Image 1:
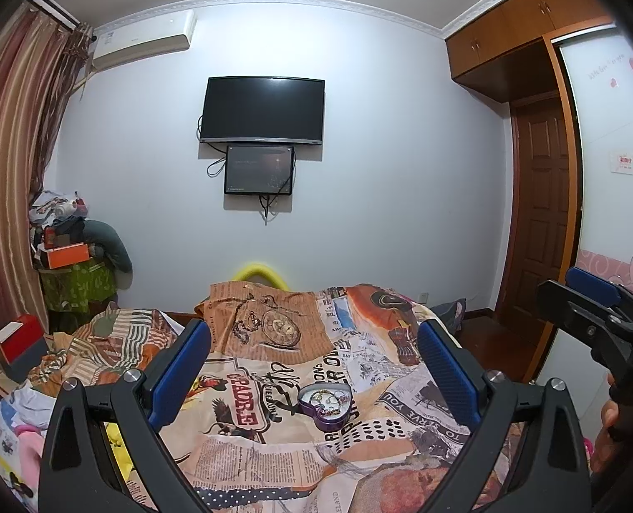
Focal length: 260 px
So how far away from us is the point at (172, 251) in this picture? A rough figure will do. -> 1.5 meters, roughly.
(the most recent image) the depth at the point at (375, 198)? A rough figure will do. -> It's roughly 1.6 meters from the lens.
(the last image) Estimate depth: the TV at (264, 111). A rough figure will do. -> That's 1.3 meters.
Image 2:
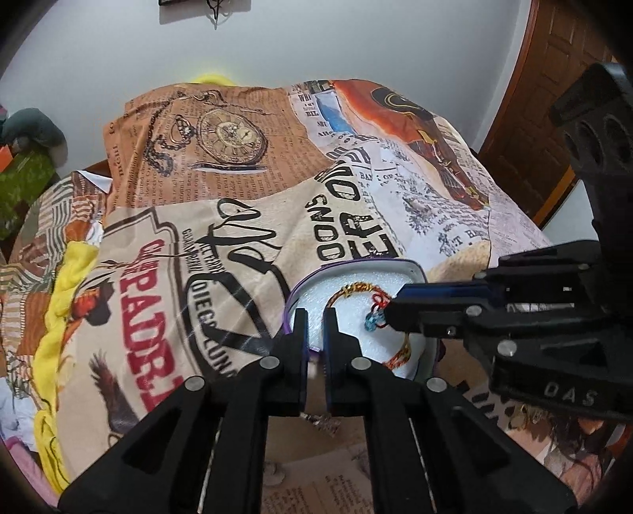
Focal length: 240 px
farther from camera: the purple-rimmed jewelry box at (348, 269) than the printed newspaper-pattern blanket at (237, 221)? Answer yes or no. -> No
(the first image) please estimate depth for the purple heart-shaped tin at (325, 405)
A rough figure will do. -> Around 0.4 meters.
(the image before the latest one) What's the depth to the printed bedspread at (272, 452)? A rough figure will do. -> It's about 0.3 meters away.
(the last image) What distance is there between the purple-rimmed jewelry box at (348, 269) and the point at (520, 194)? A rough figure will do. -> About 2.1 meters apart.
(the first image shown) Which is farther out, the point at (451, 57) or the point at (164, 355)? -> The more distant is the point at (451, 57).
